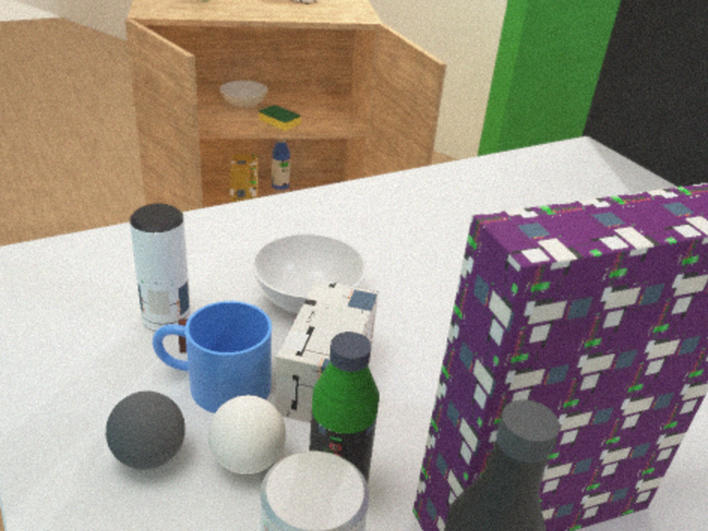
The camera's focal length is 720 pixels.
### How far back from the lens is the bowl at column 303, row 266? Use a full sentence.
Looking through the camera, the bowl at column 303, row 266 is about 86.6 cm away.

### When you look at this picture and think about how far things are from the camera, which would you say is nearer, the box at column 314, row 339 or the point at column 626, row 347? Use a full sentence.
Measured from the camera, the closer of the box at column 314, row 339 and the point at column 626, row 347 is the point at column 626, row 347.

### Camera distance of the mug at column 222, row 369? Use a full sentence.
The camera is separated from the mug at column 222, row 369 by 64.2 cm.

### What's the camera depth reading for the point at column 264, row 389? Use a full sentence.
The depth of the point at column 264, row 389 is 68.4 cm.

